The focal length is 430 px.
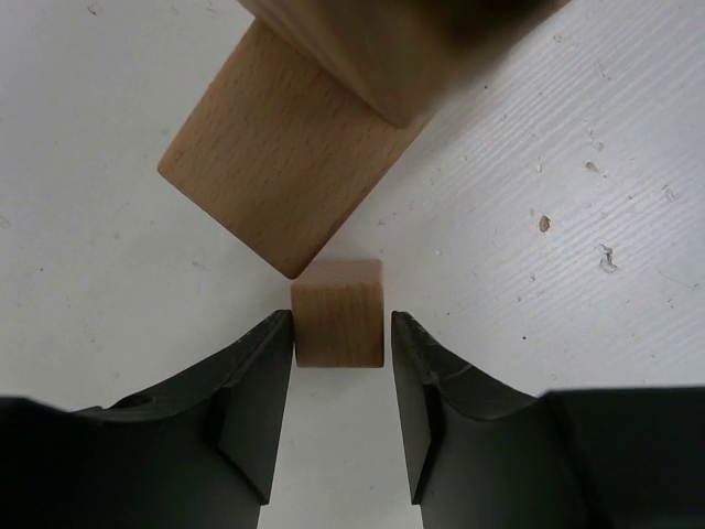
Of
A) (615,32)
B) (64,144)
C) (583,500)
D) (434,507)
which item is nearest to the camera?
(583,500)

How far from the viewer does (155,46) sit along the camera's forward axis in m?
0.146

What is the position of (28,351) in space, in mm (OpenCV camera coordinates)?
(-141, 35, 184)

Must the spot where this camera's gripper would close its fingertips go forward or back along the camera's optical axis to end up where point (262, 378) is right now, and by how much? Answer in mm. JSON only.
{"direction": "back", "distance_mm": 46}

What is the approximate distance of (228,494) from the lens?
7.8cm

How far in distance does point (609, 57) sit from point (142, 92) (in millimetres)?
158

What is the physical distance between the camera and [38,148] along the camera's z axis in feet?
0.521

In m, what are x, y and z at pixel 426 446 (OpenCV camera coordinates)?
(0.012, 0.030, 0.074)

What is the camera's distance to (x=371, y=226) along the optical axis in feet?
0.521

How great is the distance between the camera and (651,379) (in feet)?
0.552

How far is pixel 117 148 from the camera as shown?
157 millimetres

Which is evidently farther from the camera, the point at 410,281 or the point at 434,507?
the point at 410,281

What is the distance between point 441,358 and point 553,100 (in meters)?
0.101

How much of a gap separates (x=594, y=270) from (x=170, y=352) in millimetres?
170

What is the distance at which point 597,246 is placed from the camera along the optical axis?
6.11 inches

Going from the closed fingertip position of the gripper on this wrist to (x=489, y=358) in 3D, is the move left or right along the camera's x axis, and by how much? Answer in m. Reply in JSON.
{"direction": "right", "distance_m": 0.059}

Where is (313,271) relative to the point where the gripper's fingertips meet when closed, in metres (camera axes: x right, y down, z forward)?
(-0.009, -0.016, 0.004)

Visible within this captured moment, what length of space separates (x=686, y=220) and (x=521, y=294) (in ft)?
0.202

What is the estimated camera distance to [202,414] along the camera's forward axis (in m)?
0.065

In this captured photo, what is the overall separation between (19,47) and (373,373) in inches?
6.89

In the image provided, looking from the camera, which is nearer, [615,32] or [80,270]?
[615,32]

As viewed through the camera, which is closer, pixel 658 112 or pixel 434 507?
pixel 434 507

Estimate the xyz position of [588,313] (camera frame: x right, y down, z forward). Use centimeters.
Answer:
(8.9, 1.6, 16.3)

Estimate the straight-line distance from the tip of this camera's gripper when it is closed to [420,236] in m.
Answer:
0.042

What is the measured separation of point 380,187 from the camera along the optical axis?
15.5 centimetres

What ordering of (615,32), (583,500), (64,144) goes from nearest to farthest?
(583,500) < (615,32) < (64,144)

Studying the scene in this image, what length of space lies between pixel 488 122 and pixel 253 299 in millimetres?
108
